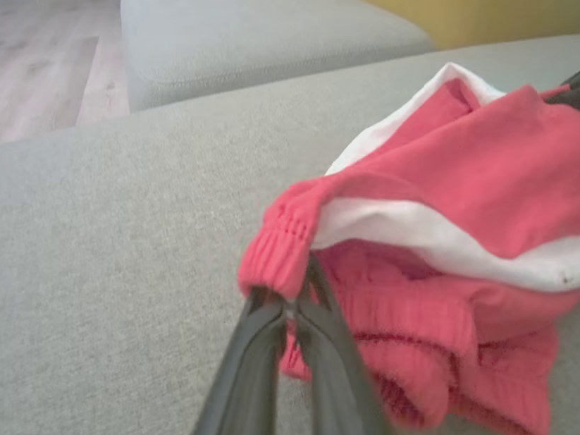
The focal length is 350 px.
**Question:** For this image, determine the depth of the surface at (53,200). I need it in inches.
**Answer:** 9.2 in

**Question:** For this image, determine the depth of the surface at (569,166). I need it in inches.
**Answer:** 6.3 in

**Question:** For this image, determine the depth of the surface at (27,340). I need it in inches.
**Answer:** 6.2 in

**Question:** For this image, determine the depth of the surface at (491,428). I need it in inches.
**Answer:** 5.0 in

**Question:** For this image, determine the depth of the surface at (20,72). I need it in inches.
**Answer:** 57.6 in

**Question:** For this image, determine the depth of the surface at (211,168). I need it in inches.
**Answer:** 9.6 in

